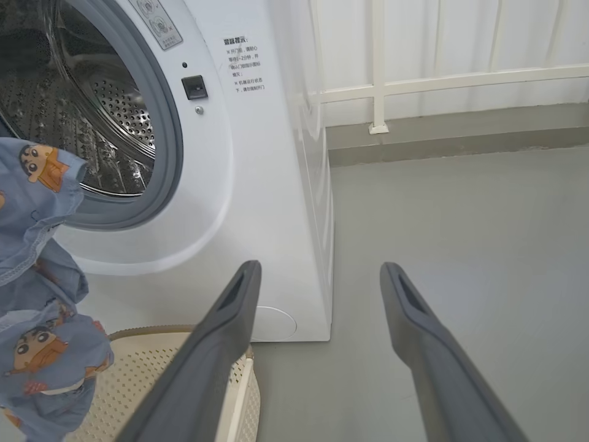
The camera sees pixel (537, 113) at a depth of 40.1 in.
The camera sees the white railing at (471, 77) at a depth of 37.9 in.
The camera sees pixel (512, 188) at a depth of 32.2 in.
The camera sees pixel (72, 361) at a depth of 11.8 in.
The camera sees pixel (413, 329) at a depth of 3.1 in.
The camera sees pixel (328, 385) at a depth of 19.1 in.
